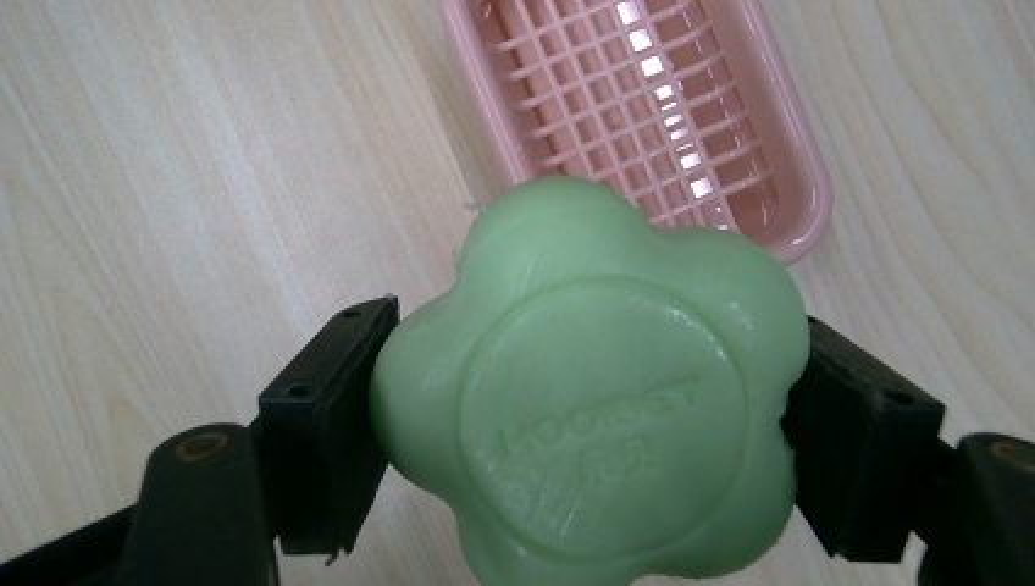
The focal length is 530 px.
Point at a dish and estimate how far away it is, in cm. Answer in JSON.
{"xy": [635, 111], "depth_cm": 16.7}
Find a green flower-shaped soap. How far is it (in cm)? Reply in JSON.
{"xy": [591, 399], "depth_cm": 6.4}
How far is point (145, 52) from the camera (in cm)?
18.3
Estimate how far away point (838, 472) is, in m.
0.07
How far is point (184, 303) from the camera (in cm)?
18.4
